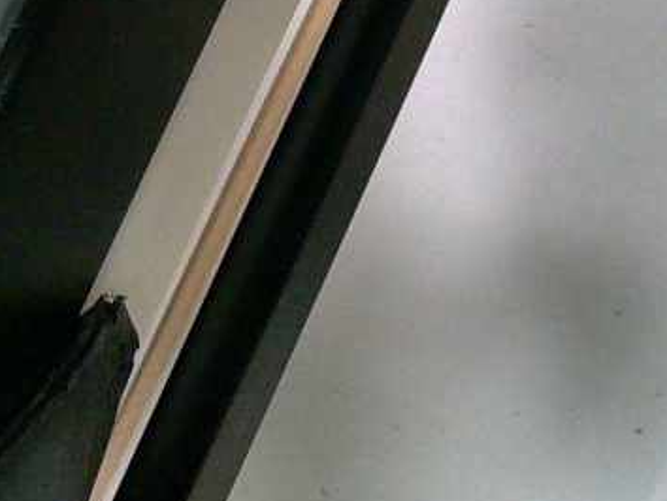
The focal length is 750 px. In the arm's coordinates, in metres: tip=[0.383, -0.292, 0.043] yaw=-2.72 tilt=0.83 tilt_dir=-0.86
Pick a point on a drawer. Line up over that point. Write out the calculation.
Drawer: pixel (637, 159)
Where the gripper would land: (507, 330)
Gap right in the image ≈ 0.040 m
Gap up in the image ≈ 0.049 m
Image right, in the arm's axes = (cos(yaw), sin(yaw)) = (cos(-2.72), sin(-2.72)) = (-0.912, -0.409)
Image up, in the arm's axes = (-sin(yaw), cos(yaw)) = (0.409, -0.912)
Move = gap right × image right + gap up × image up = 0.040 × (-0.912, -0.409) + 0.049 × (0.409, -0.912) = (-0.016, -0.061) m
New position = tip + move = (0.383, -0.292) + (-0.016, -0.061) = (0.367, -0.353) m
Distance to move = √((-0.016)² + (-0.061)²) = 0.063 m
Lined up to begin with (within 0.02 m)? 0.063 ≥ 0.02, so no
